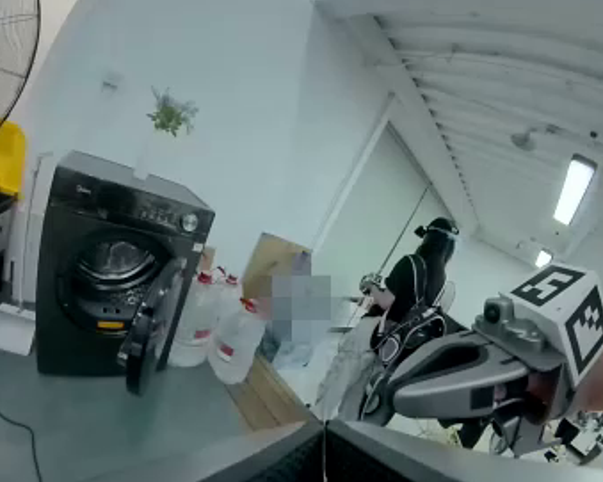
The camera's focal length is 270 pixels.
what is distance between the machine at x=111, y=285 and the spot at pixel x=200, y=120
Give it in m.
1.12 m

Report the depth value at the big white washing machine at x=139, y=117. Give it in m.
no big white washing machine visible

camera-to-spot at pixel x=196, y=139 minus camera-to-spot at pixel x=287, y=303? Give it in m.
-0.46 m

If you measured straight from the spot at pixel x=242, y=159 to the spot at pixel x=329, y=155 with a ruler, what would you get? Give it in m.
0.82 m

